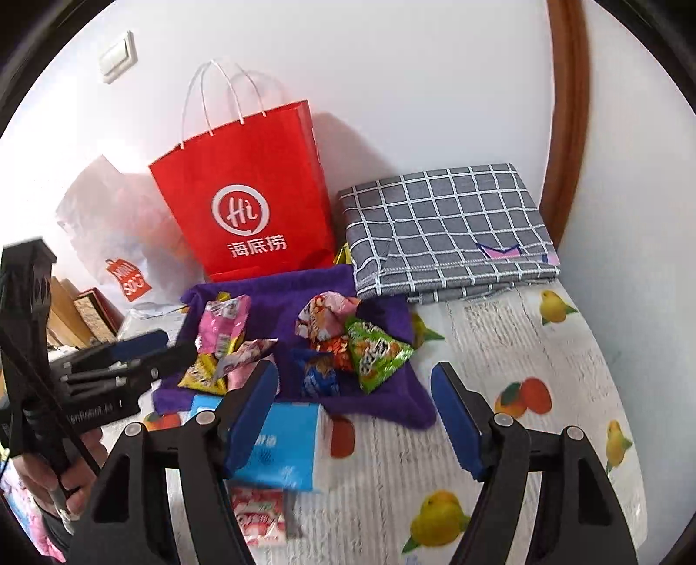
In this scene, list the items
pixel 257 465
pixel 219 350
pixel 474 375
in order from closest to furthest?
pixel 257 465
pixel 474 375
pixel 219 350

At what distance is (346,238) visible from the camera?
0.440 metres

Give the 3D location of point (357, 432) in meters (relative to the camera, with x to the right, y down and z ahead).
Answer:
(0.004, 0.151, 0.267)

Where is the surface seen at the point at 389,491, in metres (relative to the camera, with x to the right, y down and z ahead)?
(0.036, 0.199, 0.217)

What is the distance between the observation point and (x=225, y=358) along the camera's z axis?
0.261 meters

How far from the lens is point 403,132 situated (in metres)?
0.380

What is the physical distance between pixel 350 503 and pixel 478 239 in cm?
39.8

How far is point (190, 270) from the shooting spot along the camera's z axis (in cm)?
41.3

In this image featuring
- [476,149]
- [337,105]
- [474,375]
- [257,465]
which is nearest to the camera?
[257,465]

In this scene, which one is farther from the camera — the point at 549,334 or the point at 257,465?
the point at 549,334

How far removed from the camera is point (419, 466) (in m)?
0.231

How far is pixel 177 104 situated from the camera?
29.0cm

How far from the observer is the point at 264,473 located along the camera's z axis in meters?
0.193

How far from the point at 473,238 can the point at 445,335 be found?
16.3 cm

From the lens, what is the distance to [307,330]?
32.9cm

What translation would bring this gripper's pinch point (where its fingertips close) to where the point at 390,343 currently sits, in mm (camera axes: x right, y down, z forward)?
(37, 14, 148)

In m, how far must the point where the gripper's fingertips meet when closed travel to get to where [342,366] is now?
0.181

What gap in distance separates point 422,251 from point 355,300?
122 millimetres

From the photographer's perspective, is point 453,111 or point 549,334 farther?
point 453,111

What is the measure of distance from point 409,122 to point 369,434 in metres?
0.454

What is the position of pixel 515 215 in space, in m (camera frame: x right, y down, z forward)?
(0.280, -0.139, 0.389)

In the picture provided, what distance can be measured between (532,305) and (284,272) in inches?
15.32

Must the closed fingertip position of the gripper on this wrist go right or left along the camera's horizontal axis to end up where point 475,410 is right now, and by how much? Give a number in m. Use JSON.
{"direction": "right", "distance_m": 0.040}

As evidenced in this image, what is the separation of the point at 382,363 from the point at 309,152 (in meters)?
0.266

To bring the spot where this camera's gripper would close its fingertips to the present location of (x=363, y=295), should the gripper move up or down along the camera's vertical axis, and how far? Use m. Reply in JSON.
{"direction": "up", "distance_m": 0.037}

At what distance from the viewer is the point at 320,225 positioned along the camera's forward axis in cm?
36.6

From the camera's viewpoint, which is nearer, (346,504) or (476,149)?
(346,504)
